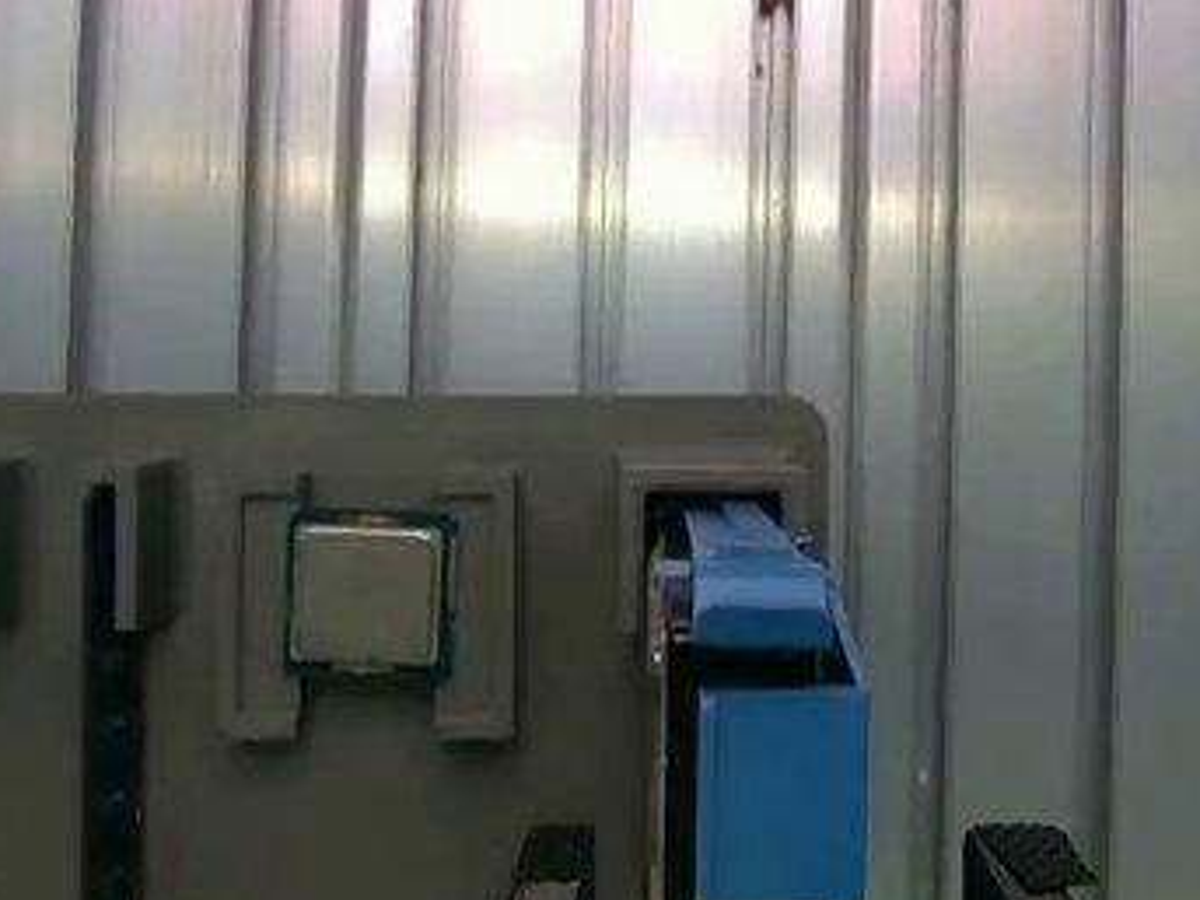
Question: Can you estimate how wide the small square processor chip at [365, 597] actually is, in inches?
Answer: Approximately 1.3 in.

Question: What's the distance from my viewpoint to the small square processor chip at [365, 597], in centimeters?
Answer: Approximately 30.3 cm.

